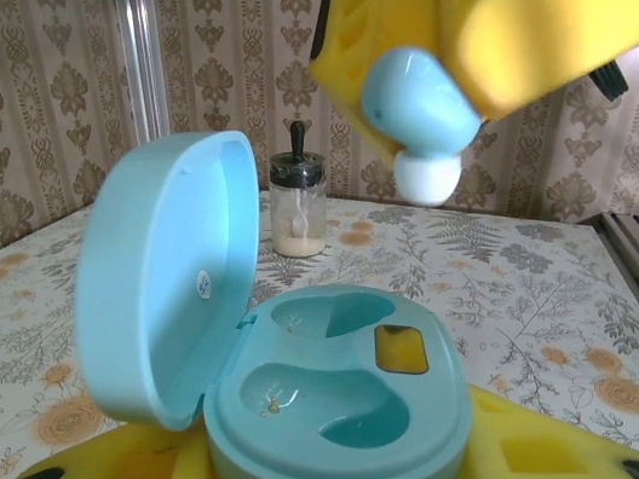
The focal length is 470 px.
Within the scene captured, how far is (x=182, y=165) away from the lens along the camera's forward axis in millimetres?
61

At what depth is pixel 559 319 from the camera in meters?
0.435

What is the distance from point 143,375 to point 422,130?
0.054 meters

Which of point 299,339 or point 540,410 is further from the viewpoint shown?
point 540,410

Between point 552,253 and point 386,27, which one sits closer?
point 386,27

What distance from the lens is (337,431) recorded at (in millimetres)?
70

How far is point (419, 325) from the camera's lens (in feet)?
0.286

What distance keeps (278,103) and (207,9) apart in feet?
0.576

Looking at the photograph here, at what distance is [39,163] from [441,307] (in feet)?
1.772

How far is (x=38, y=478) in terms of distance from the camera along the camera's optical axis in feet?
0.197

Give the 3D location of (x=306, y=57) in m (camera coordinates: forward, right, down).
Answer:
(0.709, -0.019, -0.274)

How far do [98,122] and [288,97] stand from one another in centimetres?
29.0

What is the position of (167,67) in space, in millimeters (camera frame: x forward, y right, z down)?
(778, -249, -283)

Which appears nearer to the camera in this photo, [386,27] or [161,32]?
[386,27]

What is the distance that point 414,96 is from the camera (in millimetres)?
72

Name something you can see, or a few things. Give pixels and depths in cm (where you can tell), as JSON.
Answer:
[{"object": "dark amber window", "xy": [401, 352]}, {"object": "small glass shaker", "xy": [298, 203]}, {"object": "pale blue charging case", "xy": [340, 422], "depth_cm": 7.1}]

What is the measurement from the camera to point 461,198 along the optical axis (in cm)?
72.9

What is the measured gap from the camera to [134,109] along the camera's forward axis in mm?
786
